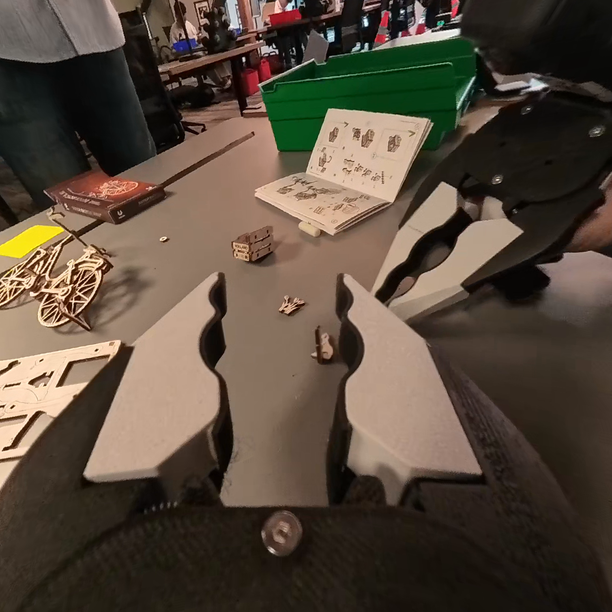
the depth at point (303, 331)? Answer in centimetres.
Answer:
24.8
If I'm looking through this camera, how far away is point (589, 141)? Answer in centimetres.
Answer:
16.9
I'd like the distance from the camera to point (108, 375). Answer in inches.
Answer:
3.1
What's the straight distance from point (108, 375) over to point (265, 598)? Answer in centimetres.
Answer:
6.2
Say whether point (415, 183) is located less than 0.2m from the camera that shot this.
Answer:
no
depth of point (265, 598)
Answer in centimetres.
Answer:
4.3
